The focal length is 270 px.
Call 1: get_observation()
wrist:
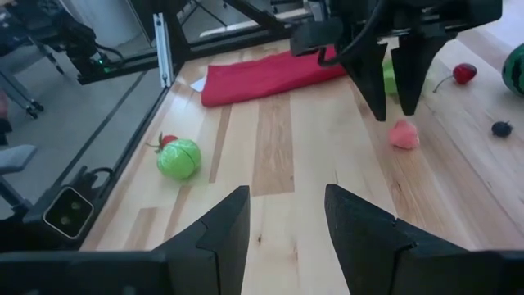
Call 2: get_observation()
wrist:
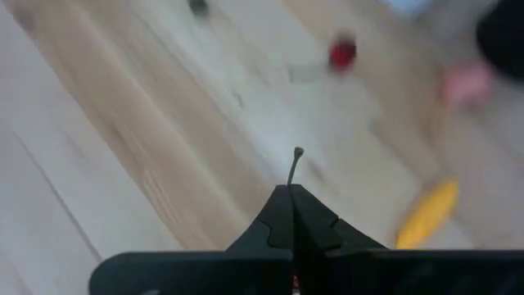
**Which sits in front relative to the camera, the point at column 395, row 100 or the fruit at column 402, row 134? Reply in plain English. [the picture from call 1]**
Looking at the point at column 395, row 100 and the fruit at column 402, row 134, the camera sits closer to the fruit at column 402, row 134.

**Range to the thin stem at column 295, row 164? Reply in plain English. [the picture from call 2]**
Seen from the camera, the thin stem at column 295, row 164 lies at a depth of 7.5 inches.

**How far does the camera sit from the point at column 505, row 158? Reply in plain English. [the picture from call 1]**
Seen from the camera, the point at column 505, row 158 lies at a depth of 9.5 inches.

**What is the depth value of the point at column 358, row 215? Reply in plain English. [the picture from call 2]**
Relative to the camera, the point at column 358, row 215 sits at a depth of 7.2 inches.

